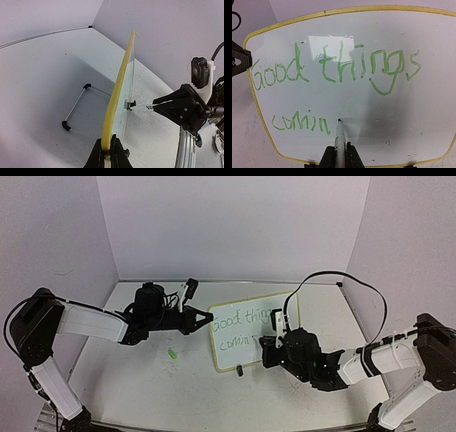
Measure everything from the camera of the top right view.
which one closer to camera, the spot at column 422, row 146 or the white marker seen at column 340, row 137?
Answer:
The white marker seen at column 340, row 137.
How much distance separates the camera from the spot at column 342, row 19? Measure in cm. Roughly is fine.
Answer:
11 centimeters.
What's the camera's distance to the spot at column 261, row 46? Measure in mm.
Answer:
134 millimeters.
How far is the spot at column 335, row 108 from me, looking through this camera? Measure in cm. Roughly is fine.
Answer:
14 centimeters.
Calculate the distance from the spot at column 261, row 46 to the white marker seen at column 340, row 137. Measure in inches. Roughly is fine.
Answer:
5 inches.
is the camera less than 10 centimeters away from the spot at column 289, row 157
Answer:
No.
